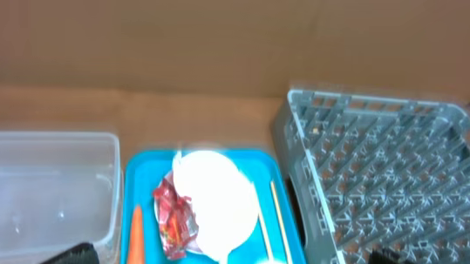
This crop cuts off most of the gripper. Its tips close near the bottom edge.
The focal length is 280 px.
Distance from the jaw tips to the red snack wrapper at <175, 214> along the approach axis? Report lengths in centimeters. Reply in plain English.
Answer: The forward offset of the red snack wrapper at <175, 214> from the gripper's fingertips along the tool axis is 31.4 centimeters.
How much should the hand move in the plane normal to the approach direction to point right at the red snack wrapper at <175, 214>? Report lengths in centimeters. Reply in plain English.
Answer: Aligning the claw with the red snack wrapper at <175, 214> in the gripper's own frame takes 9.7 centimeters left and 22.3 centimeters down.
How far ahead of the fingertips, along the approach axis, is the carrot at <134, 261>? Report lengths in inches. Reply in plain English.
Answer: Moving straight along its axis, the tool tip reaches the level of the carrot at <134, 261> after 9.4 inches.
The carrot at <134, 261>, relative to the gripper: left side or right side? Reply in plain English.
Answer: Horizontally, the carrot at <134, 261> is offset from the gripper to the left.
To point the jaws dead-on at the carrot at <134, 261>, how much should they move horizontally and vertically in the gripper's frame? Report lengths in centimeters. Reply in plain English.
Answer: The sideways and vertical offset from the gripper's axis to the carrot at <134, 261> is 14.7 centimeters left and 25.3 centimeters down.
